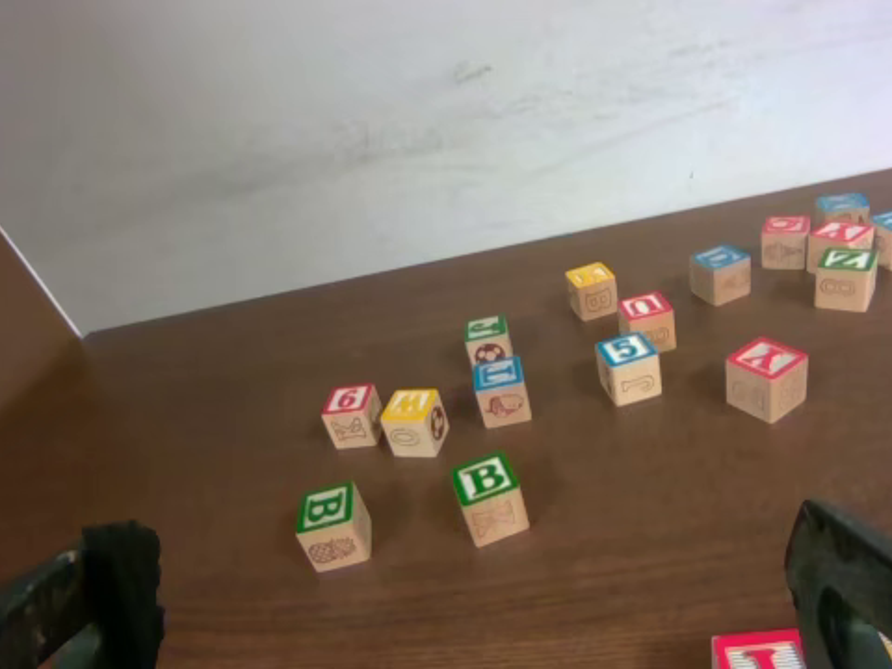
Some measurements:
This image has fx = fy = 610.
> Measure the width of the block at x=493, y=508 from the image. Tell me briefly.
To fit around the block at x=493, y=508, the fingers should spread 2.9 cm.
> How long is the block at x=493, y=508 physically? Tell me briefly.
Taking its longest dimension, the block at x=493, y=508 measures about 4.1 cm.
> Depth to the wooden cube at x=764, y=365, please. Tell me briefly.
In this image, the depth of the wooden cube at x=764, y=365 is roughly 32.5 cm.
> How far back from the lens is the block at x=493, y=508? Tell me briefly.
The block at x=493, y=508 is at a depth of 29.7 cm.
